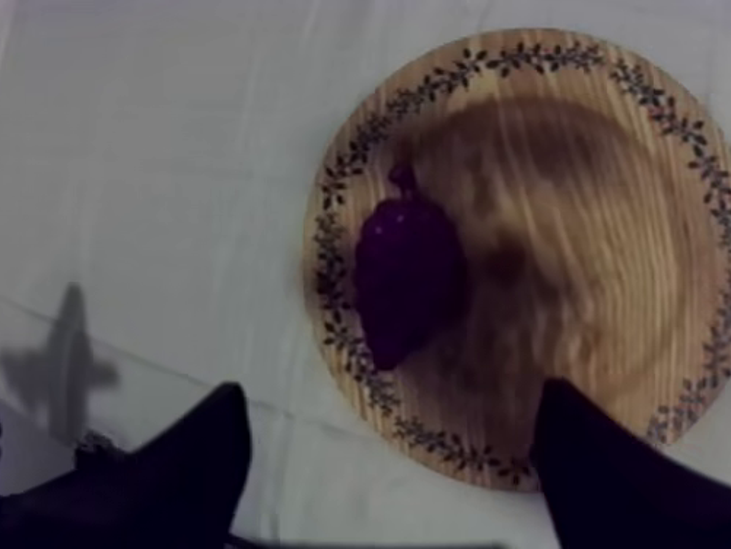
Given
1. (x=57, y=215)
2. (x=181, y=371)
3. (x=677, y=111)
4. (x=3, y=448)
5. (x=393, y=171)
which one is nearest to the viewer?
(x=677, y=111)

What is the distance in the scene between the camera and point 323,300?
402 millimetres

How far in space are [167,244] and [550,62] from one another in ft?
1.089

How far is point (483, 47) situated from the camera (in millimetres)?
354

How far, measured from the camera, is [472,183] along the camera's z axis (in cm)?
36.8

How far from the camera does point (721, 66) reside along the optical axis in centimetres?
30.7

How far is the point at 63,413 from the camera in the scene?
0.525 m

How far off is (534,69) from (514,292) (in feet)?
0.490

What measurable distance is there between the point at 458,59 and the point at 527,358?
206mm

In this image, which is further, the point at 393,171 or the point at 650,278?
the point at 393,171

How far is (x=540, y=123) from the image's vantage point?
350mm

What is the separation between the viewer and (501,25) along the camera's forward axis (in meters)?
0.358

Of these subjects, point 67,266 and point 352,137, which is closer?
point 352,137

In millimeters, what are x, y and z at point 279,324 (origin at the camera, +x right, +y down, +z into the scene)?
(-65, 38, 424)

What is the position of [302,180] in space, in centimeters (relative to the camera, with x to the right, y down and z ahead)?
(-4.6, -6.9, 41.3)

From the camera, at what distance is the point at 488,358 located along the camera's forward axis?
1.215ft

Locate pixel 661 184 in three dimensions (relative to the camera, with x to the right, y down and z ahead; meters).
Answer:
(0.187, -0.058, 0.323)

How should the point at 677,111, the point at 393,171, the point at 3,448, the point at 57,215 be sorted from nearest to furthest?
the point at 677,111
the point at 393,171
the point at 57,215
the point at 3,448

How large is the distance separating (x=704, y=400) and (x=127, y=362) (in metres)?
0.468

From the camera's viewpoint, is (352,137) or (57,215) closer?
(352,137)

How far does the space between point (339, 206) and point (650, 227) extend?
0.211 m

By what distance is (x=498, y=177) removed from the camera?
362 mm

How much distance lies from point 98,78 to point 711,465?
0.613 metres
